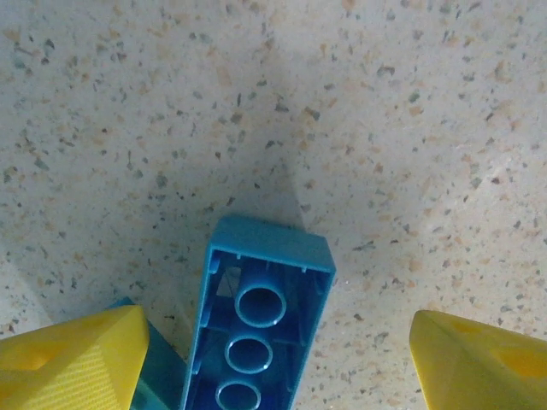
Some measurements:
Work out how far point (141, 63) is from the camera's viewpoint.
Approximately 0.088 m
Work out how far point (261, 224) is from the camera's viewpoint.
Approximately 0.099 m
Work out how far point (501, 55) is from the camera's viewpoint.
Approximately 0.086 m
Work out how far point (363, 255) is from the camera's viewpoint.
Approximately 0.105 m
Work out how far point (214, 207) is from the camera's viewpoint.
Approximately 0.100 m
Work out how far point (197, 295) is from the camera's viewpoint.
Approximately 0.110 m
